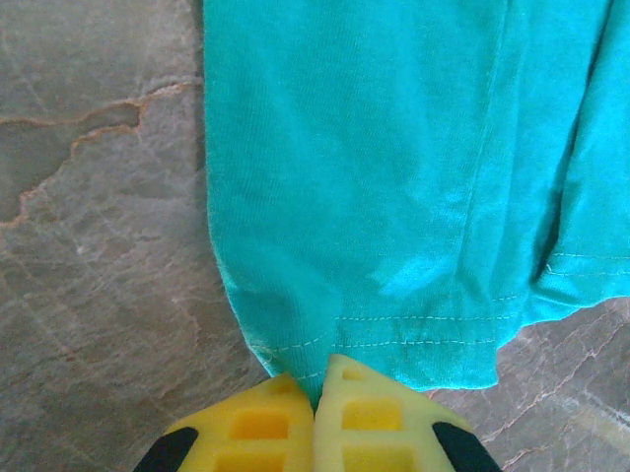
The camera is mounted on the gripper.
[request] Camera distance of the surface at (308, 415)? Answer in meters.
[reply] Around 0.067 meters.
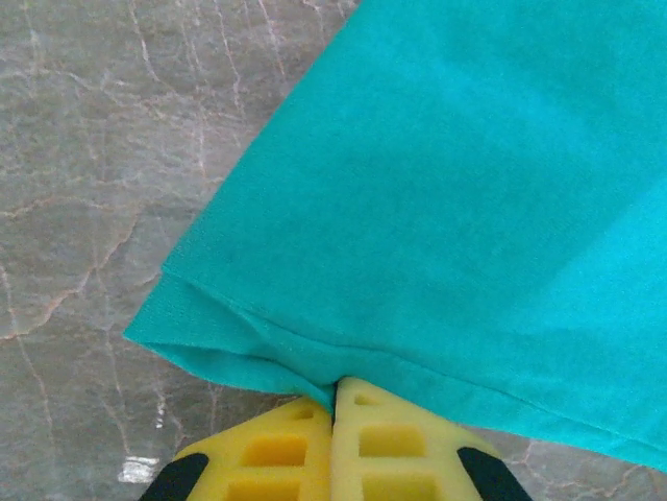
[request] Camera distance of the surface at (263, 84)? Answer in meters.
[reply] Around 0.094 meters.
